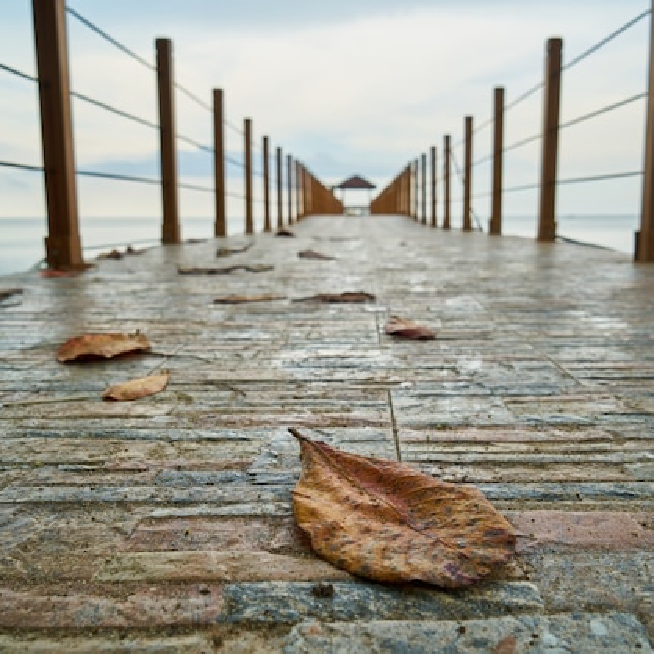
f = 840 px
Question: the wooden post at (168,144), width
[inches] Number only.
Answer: 3.2

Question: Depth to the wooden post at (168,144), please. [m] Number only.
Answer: 4.330

